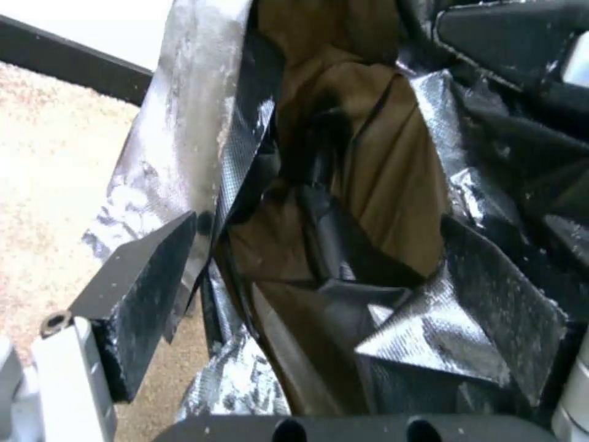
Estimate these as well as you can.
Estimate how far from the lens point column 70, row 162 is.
About 397mm.
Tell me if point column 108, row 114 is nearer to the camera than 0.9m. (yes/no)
Yes.
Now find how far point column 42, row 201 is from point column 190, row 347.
About 224mm.
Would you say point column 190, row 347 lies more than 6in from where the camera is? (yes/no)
Yes.
